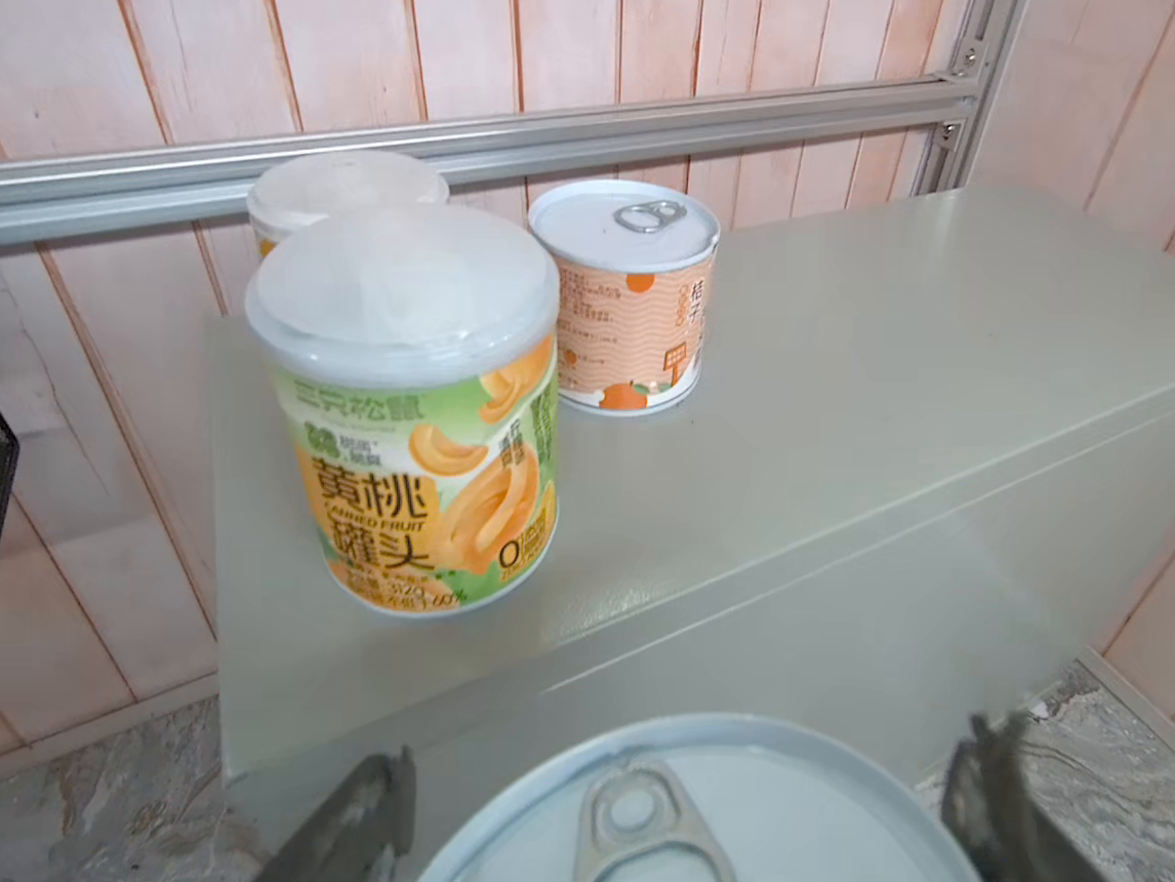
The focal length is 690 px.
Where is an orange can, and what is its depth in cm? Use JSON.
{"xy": [625, 303], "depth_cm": 24.7}
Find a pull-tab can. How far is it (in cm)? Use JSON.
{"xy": [662, 867], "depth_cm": 9.0}
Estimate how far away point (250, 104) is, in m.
0.400
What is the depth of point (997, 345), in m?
0.341
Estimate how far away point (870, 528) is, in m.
0.251
